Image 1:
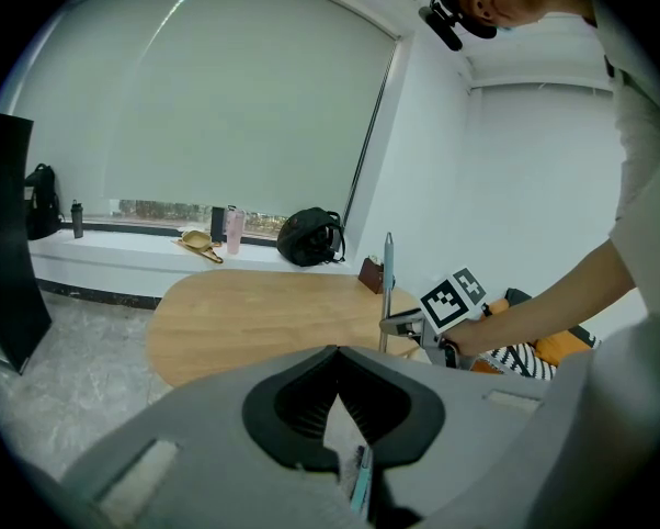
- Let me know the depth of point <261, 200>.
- Depth: 0.981 metres.
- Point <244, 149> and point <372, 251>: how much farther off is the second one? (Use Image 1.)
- Roughly 0.407 metres.
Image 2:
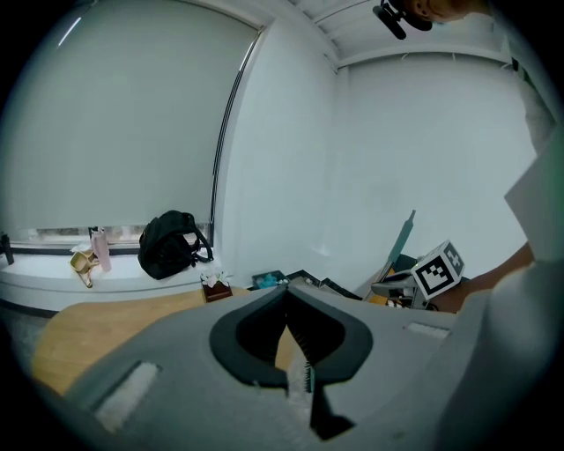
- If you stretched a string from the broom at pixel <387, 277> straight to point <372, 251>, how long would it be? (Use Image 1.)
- I'd say 0.906 metres.
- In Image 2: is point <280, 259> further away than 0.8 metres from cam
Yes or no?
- yes
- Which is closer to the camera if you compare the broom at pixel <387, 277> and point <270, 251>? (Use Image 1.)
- Should be the broom at pixel <387, 277>.
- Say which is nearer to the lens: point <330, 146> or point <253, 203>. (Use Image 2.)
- The nearer one is point <253, 203>.
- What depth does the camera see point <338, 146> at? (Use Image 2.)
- 1.229 metres from the camera.
